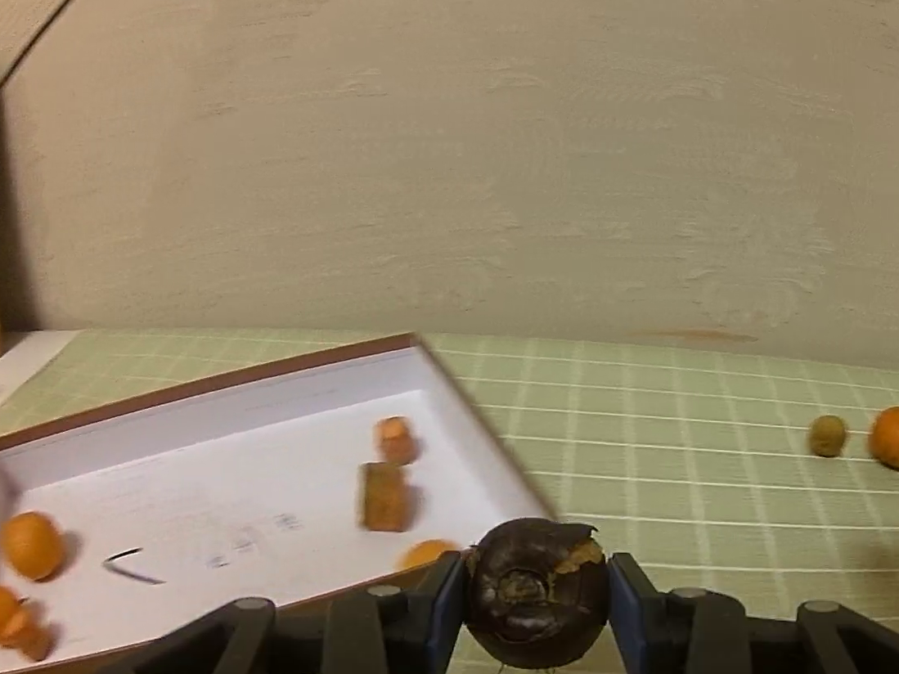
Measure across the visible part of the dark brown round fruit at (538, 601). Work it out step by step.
Actual size ≈ 3.6 cm
Opposite edges: (535, 669), (542, 517)
Size in the image = √((542 - 535)² + (669 - 517)²) = 152 px
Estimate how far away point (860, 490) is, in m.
0.342
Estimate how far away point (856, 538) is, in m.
0.306
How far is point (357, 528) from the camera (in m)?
0.307
